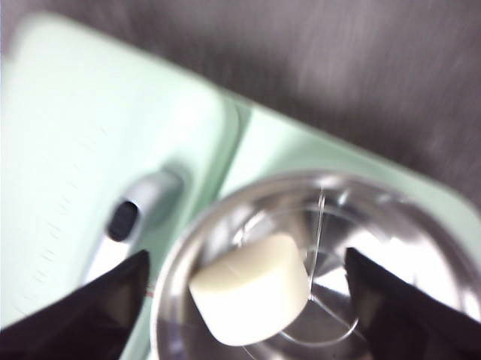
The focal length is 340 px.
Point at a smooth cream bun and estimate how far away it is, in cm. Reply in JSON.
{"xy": [252, 296], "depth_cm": 15.8}
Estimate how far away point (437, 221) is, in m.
0.13
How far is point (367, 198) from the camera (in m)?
0.16
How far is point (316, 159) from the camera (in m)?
0.21
